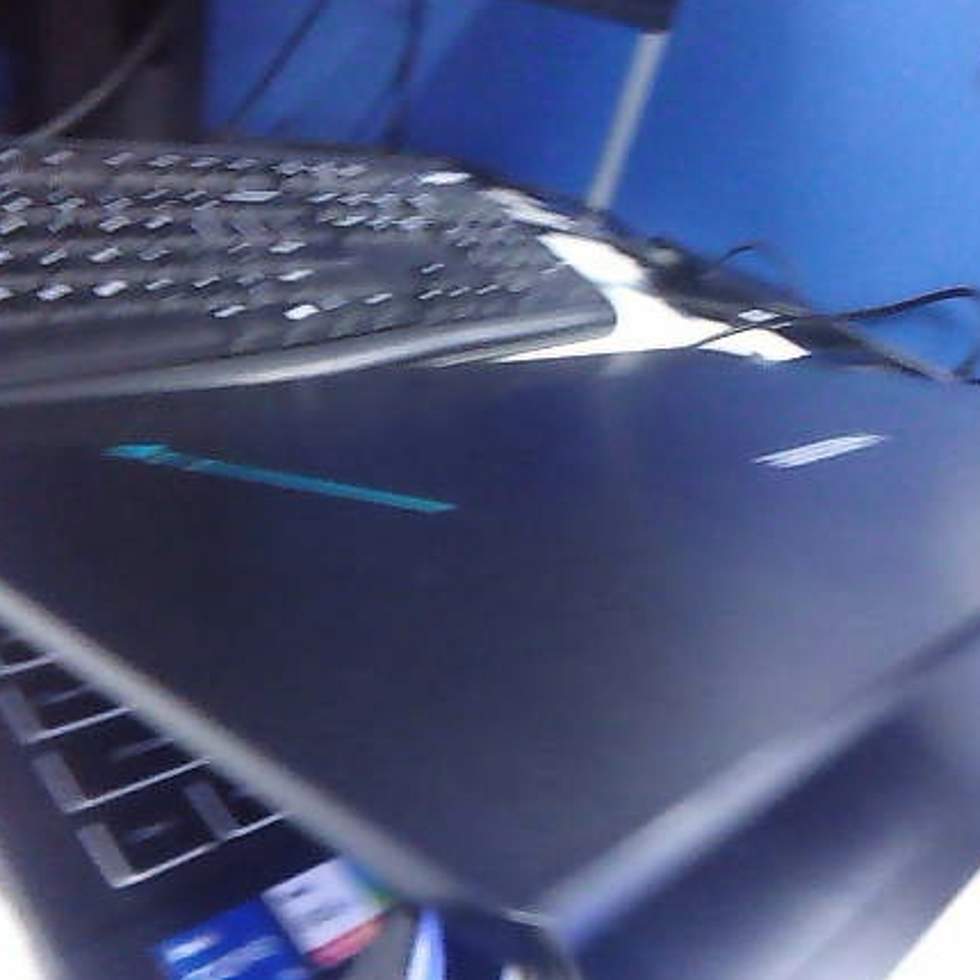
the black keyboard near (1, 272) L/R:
left
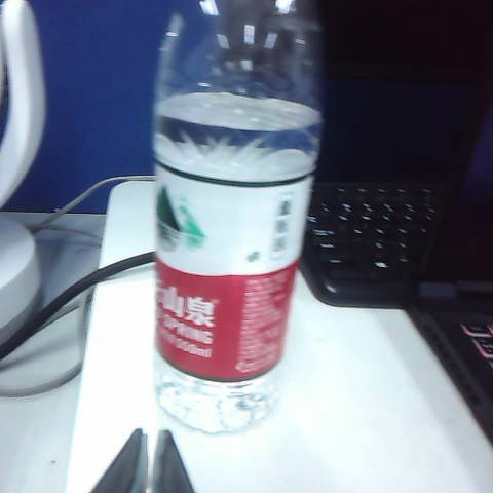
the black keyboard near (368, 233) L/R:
right
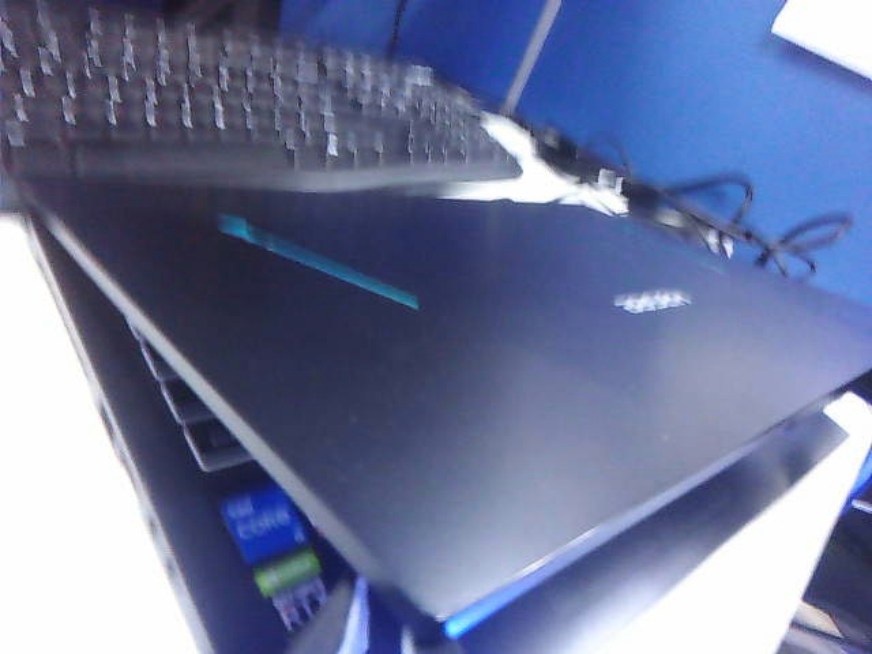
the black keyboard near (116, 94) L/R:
left
